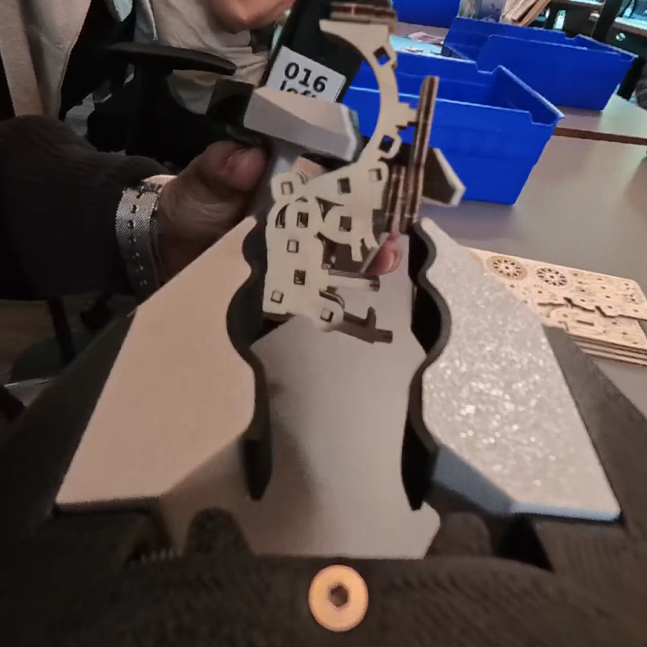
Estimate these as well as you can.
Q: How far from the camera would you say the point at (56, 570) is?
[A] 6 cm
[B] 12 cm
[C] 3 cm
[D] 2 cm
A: A
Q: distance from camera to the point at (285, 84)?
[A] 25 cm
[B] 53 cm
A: A
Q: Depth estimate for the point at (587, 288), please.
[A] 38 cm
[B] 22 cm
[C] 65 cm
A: A
